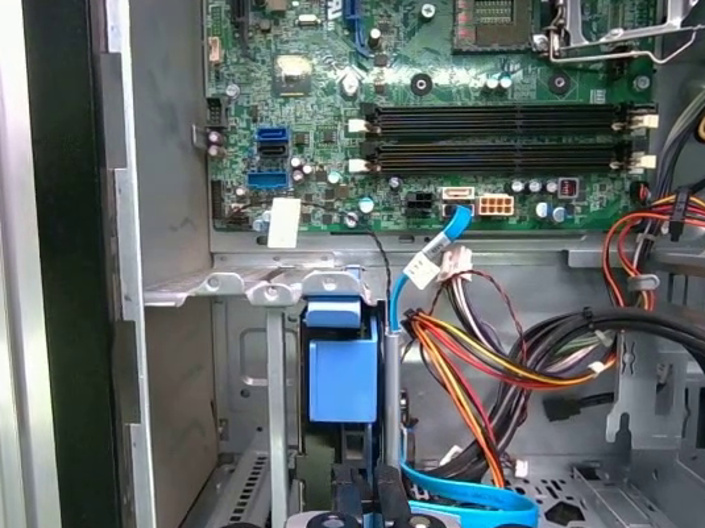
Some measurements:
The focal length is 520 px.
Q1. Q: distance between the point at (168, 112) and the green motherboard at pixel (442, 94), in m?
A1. 0.146 meters.

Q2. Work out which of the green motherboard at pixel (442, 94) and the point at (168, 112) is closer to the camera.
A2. The point at (168, 112).

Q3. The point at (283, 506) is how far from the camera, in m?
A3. 0.169 meters.

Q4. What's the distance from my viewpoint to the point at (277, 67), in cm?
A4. 29.3 centimeters.

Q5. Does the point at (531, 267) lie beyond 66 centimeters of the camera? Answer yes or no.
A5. No.

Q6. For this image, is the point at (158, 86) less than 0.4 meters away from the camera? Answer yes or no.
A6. Yes.

